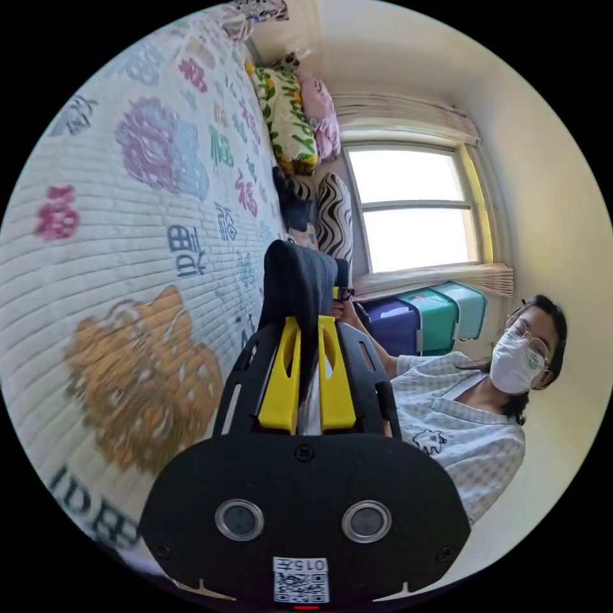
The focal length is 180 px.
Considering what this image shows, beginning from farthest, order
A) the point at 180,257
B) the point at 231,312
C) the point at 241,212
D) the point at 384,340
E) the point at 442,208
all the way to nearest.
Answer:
the point at 442,208 → the point at 384,340 → the point at 241,212 → the point at 231,312 → the point at 180,257

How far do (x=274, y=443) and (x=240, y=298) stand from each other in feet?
1.109

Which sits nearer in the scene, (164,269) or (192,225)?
(164,269)

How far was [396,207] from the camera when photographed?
1.604 m

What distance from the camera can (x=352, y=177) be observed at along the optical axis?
1425 mm

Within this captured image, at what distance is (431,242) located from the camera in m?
1.652

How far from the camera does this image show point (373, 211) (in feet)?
5.467

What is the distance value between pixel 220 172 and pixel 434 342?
5.109 ft

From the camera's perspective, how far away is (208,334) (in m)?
0.246

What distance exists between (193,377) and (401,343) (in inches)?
51.96

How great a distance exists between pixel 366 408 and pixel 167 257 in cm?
25.3

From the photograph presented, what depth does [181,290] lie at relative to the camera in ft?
0.650

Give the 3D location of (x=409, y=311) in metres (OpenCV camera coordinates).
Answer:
(0.728, -0.011, 1.169)

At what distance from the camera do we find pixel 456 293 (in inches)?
46.25

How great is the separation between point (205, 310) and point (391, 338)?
1.240 meters

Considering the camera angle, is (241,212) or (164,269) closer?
(164,269)

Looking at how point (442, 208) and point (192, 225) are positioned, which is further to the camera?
point (442, 208)

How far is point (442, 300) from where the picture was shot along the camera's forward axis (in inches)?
45.78

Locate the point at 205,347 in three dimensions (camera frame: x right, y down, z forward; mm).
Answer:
(-151, 51, 234)

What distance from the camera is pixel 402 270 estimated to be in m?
1.648

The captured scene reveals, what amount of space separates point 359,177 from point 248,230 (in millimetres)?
1833

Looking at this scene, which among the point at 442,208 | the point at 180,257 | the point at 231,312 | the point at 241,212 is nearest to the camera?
the point at 180,257

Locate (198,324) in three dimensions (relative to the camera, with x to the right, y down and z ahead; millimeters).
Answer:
(-157, 16, 226)
